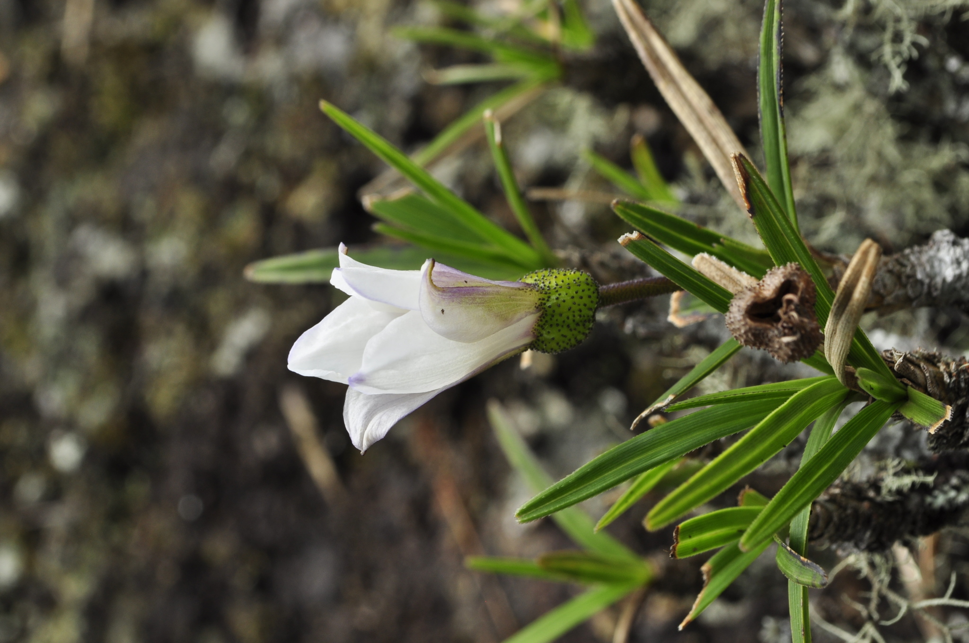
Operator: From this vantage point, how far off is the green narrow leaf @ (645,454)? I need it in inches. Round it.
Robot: 4 inches
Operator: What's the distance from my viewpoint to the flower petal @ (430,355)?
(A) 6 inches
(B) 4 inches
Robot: (B)
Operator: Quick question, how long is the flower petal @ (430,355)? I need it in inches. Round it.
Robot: 1 inch
